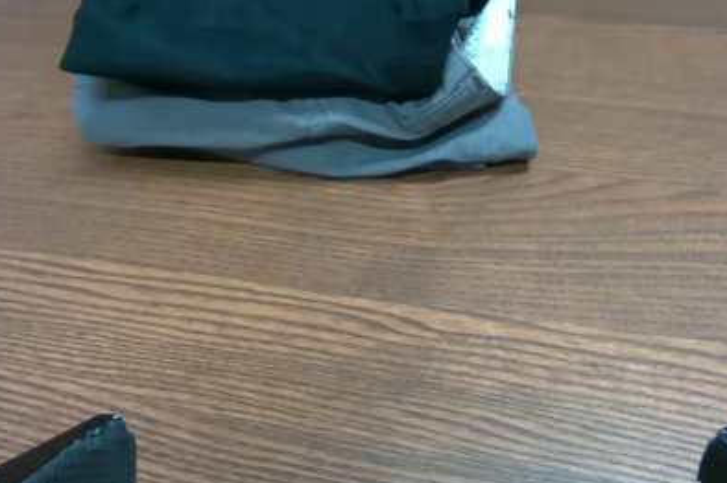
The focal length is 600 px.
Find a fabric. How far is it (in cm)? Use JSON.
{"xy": [250, 0], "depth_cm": 32.4}
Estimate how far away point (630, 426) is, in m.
0.233
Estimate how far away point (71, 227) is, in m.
0.318
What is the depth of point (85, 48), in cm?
30.5
